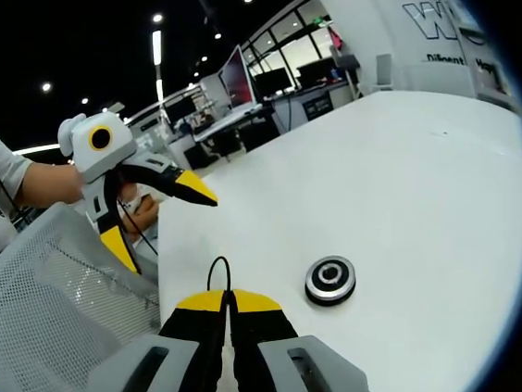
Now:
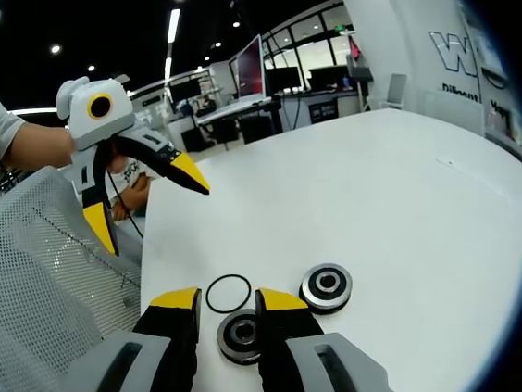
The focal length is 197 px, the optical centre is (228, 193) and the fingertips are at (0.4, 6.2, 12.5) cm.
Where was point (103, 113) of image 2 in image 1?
[104, 144]
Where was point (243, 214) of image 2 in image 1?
[251, 220]
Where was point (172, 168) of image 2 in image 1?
[178, 185]
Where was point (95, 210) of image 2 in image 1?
[112, 234]
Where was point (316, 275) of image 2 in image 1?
[318, 269]
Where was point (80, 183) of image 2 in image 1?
[93, 213]
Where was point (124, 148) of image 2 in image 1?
[130, 176]
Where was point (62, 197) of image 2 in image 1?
[77, 230]
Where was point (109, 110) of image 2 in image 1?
[110, 141]
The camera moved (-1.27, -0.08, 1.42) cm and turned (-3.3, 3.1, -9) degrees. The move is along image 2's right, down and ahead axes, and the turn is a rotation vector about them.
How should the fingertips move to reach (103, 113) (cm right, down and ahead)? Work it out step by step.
Match in image 1: (104, 144)
Lens distortion: too large to triangulate
Depth ≈ 16.4 cm
Right of the camera ≈ -13.2 cm
Down from the camera ≈ -8.4 cm
From the fingertips = (right, down, depth) - fingertips = (-13.2, -8.4, 16.4) - (0.4, 6.2, 12.5) = (-13.6, -14.6, 3.9) cm
Between the fingers? no
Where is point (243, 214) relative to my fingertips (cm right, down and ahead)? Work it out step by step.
Match in image 1: (251, 220)
Lens distortion: small
Without the rotation = (251, 220) rotated by (3.3, -3.1, 9) degrees = (237, 211)
Disparity in x = 237 - 243 = -6 px, too small to triangulate
Depth ≈ 26.9 cm
Right of the camera ≈ 2.2 cm
Down from the camera ≈ 2.9 cm
From the fingertips = (right, down, depth) - fingertips = (2.2, 2.9, 26.9) - (0.4, 6.2, 12.5) = (1.8, -3.3, 14.4) cm
Between the fingers? no
